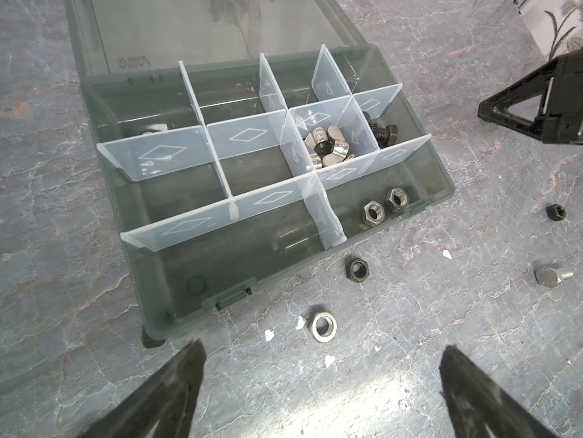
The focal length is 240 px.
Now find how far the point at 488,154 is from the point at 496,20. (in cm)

33.6

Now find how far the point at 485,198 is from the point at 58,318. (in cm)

46.3

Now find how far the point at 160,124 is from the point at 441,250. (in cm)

33.3

